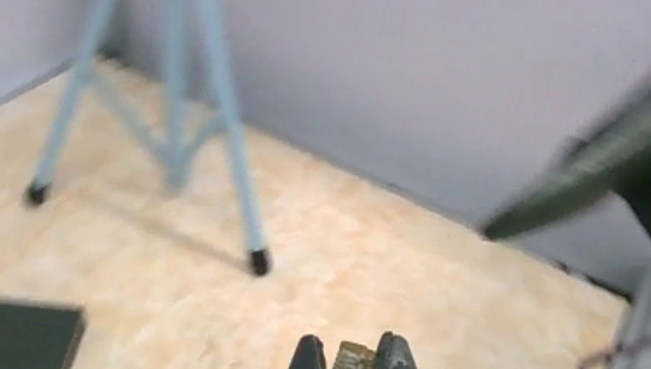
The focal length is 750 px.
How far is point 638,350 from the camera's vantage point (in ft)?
2.216

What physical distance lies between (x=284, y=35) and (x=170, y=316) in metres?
0.370

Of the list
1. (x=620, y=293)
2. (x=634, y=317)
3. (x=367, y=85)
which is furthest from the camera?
(x=367, y=85)

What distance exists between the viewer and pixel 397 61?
0.818 metres

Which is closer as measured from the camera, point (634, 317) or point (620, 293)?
point (634, 317)

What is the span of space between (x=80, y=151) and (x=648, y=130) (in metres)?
0.734

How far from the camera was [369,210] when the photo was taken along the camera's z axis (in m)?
0.803

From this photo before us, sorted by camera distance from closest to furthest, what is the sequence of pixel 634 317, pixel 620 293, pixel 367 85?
1. pixel 634 317
2. pixel 620 293
3. pixel 367 85

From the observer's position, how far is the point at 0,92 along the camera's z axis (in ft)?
2.955

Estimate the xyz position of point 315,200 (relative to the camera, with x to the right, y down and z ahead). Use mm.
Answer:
(-9, 18, 804)

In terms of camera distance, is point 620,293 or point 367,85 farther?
point 367,85

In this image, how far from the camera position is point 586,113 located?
73.8cm

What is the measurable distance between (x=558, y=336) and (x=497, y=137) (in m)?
0.225

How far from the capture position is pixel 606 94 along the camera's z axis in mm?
718

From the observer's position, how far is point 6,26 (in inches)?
34.90

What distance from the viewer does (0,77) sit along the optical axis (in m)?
0.905

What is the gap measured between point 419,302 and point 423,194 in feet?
0.565

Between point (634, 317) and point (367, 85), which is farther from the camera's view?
point (367, 85)

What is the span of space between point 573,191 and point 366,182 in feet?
2.162

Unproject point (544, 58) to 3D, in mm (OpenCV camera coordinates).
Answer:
(214, -122, 735)

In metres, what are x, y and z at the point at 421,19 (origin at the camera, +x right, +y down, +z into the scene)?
(0.099, -0.167, 0.782)

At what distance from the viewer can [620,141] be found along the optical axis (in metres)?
0.177

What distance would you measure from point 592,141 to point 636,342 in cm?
58.3
